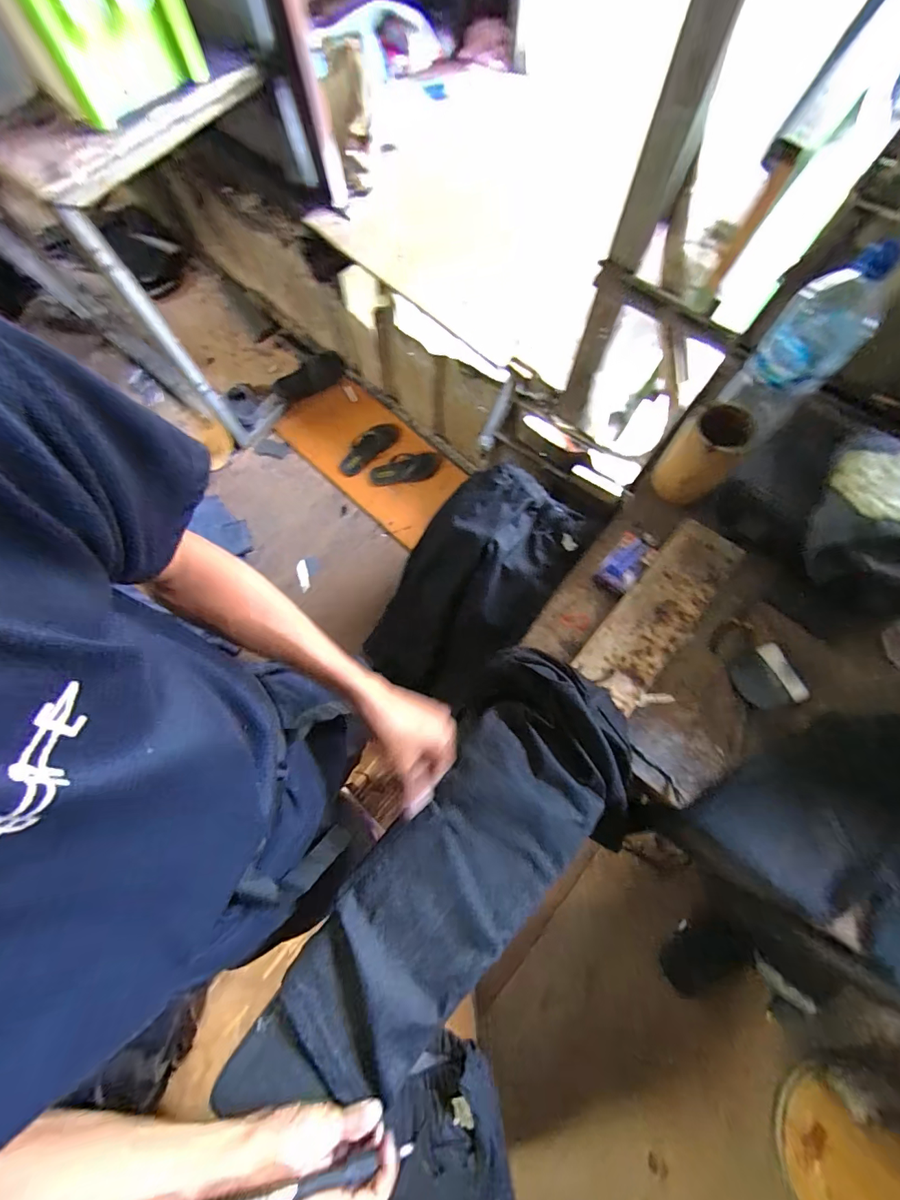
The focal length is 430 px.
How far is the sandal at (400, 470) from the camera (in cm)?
161.5
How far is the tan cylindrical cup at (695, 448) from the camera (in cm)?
62.7
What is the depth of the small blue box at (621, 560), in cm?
64.6
